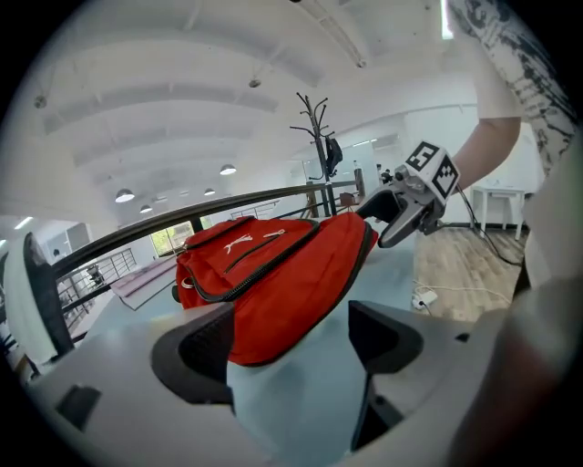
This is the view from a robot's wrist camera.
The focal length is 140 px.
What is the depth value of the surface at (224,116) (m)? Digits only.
2.95
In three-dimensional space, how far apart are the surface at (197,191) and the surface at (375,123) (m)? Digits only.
7.64
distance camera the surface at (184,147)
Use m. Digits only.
3.42
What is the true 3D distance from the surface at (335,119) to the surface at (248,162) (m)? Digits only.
4.02
